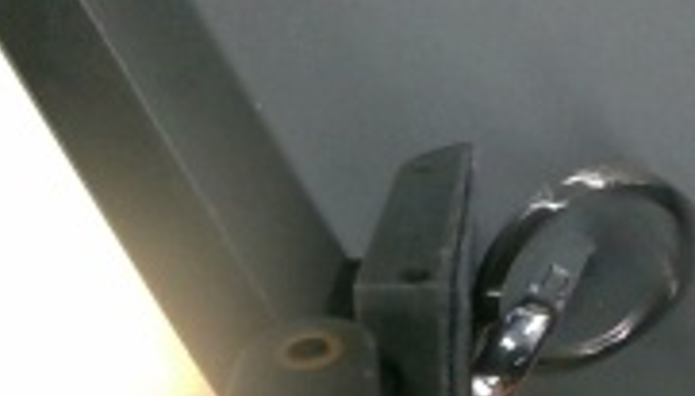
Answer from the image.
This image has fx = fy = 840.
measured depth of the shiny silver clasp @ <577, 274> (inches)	5
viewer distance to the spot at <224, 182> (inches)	6
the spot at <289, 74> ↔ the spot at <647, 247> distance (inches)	3
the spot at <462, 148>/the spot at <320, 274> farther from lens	spot at <320, 274>
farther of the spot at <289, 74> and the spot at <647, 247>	spot at <289, 74>
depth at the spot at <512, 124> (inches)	6
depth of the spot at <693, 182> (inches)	5
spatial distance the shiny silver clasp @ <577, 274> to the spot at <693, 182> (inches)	1
